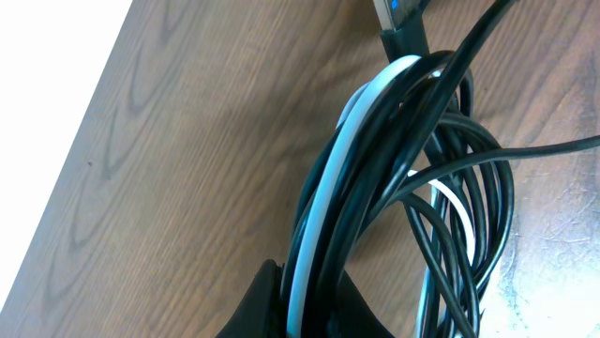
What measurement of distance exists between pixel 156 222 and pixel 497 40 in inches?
14.70

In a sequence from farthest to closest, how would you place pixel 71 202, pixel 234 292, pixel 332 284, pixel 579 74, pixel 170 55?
pixel 71 202
pixel 170 55
pixel 234 292
pixel 579 74
pixel 332 284

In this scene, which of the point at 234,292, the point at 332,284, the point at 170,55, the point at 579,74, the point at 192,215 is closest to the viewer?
the point at 332,284

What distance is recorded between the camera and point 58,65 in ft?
1.302

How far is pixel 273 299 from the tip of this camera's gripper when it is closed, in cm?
2.1

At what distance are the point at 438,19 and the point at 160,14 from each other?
350 millimetres

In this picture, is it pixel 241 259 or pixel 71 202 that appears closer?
pixel 241 259

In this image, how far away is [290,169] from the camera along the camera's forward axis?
28.8 cm

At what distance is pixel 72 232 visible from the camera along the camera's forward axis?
0.407 meters

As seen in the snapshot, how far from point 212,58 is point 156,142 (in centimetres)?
12.1

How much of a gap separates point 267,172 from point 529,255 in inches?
8.51

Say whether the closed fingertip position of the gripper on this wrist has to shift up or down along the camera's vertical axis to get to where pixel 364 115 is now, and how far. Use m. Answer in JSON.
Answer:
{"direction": "up", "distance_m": 0.048}

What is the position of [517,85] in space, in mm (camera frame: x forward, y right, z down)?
(222, 158, -62)

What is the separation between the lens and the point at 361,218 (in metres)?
0.073

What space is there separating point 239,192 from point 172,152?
0.357 feet

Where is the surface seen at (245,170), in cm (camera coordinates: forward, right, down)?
(30.8, -5.8, 0.1)

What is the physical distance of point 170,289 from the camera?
1.060 feet

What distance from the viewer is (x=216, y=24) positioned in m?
0.360

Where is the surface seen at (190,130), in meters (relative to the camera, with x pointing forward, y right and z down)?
(0.348, -0.128, -0.044)

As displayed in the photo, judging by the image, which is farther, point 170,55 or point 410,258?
point 170,55

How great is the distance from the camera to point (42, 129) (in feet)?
1.345

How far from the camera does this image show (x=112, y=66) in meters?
0.432

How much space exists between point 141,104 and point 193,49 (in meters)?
0.101

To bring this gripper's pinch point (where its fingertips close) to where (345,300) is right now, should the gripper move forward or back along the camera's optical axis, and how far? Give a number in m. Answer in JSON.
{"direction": "back", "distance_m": 0.026}

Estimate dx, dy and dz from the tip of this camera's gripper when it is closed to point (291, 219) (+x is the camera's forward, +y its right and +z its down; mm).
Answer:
(184, -9, 11)

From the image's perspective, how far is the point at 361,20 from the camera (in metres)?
0.283

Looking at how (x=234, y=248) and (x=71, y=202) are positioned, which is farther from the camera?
(x=71, y=202)
